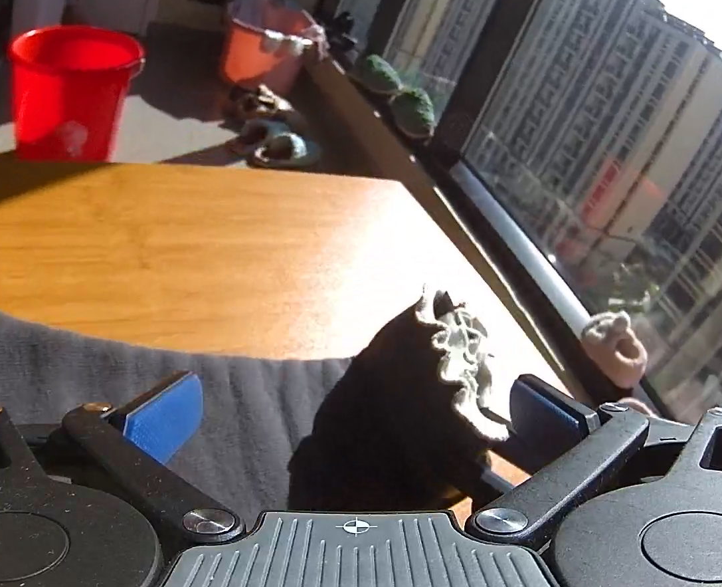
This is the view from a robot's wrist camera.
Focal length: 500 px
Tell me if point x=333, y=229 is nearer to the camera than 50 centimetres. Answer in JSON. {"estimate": true}
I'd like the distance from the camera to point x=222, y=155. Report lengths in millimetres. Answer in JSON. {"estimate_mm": 1434}
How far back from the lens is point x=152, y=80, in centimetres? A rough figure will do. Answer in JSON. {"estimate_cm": 168}
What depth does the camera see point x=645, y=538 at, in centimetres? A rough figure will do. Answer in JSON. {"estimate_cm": 5}
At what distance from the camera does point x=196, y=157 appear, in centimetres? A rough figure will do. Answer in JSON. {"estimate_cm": 139}
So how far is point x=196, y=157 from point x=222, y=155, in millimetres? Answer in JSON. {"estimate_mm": 86}
